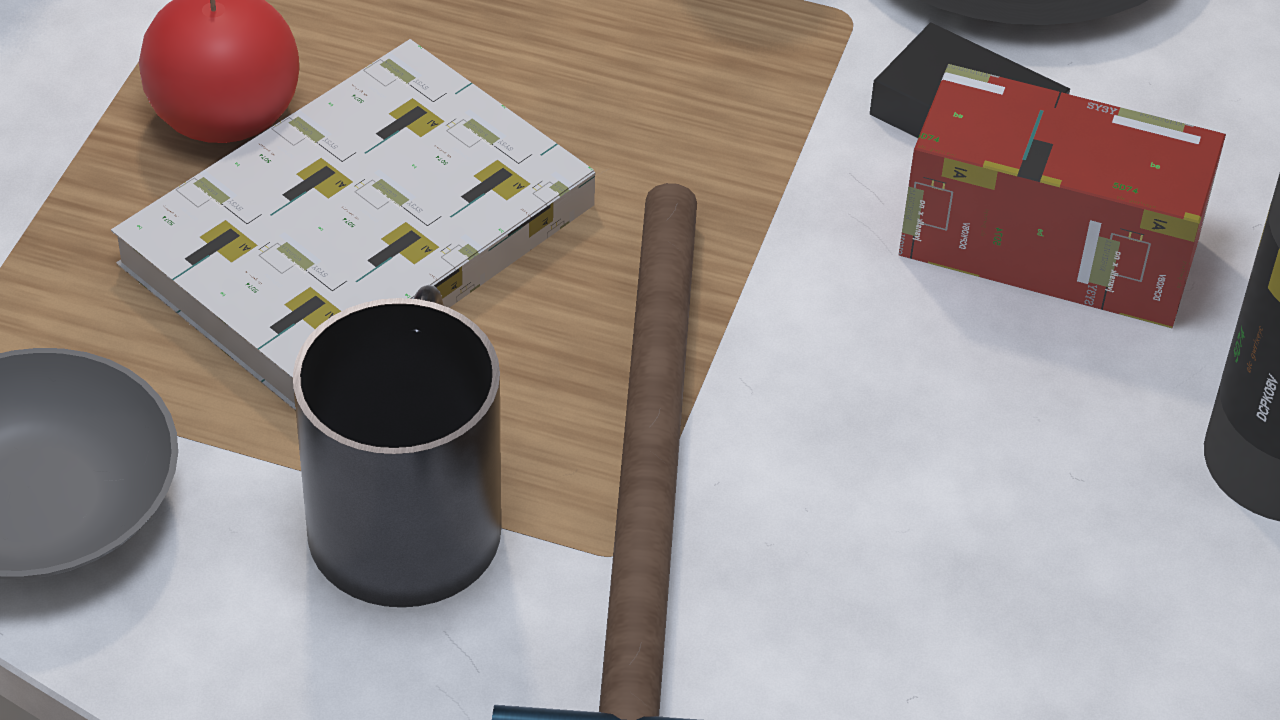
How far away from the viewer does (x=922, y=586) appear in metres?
1.23

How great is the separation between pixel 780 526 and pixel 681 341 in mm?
102

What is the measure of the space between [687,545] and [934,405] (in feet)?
0.47

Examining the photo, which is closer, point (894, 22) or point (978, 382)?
point (978, 382)

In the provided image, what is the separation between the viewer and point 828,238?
1.37 meters

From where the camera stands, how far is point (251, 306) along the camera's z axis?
4.245 feet

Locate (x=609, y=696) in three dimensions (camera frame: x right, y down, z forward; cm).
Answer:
(-1.3, 13.8, 115.9)

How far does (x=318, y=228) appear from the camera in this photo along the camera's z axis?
1328 mm

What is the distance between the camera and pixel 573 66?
4.730 ft

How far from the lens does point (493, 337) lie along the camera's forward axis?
1317 mm

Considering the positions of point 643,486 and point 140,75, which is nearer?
point 643,486

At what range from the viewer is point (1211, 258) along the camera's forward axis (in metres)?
1.37

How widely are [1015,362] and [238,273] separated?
0.36 m

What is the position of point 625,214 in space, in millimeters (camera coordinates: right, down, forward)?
(-7, -71, 1373)

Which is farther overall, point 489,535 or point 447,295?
point 447,295

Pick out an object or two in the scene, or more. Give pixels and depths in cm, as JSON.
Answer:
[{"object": "mug", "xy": [404, 496], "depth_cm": 115.6}]

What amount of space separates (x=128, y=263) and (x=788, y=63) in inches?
13.93

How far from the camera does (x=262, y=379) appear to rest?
129.5cm
